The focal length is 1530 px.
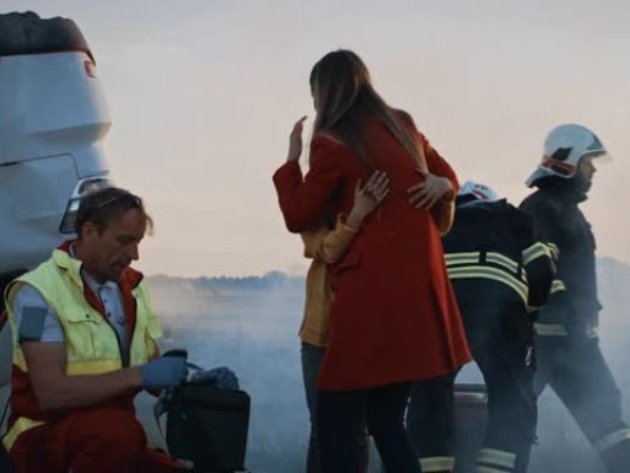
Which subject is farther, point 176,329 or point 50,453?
point 176,329

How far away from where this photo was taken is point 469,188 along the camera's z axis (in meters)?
6.35

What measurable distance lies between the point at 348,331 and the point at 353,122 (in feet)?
2.29

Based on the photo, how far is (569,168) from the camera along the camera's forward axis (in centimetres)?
755

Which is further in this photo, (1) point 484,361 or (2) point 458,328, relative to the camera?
(1) point 484,361

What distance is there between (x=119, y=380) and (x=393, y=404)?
113cm

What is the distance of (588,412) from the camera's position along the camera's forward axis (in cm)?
742

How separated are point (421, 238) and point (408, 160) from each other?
0.27 metres

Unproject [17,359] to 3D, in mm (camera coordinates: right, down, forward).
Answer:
(-838, 346, 4309)

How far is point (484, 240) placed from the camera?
6204mm

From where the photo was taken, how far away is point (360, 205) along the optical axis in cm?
494

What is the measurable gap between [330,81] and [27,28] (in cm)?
132

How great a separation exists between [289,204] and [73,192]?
0.94m

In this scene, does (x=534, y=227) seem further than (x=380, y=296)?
Yes

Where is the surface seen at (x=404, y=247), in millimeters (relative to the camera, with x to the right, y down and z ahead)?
(290, 36, 4927)

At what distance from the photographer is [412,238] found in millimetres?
4946

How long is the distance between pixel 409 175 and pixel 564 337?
2729mm

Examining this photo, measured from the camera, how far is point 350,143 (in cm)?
500

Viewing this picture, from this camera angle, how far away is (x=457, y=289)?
20.6ft

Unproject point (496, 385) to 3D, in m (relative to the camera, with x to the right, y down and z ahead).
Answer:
(0.75, 0.62, 6.32)

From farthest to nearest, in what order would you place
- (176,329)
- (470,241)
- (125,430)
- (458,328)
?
1. (176,329)
2. (470,241)
3. (458,328)
4. (125,430)

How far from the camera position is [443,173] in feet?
17.2

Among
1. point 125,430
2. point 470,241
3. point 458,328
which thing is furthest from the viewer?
point 470,241
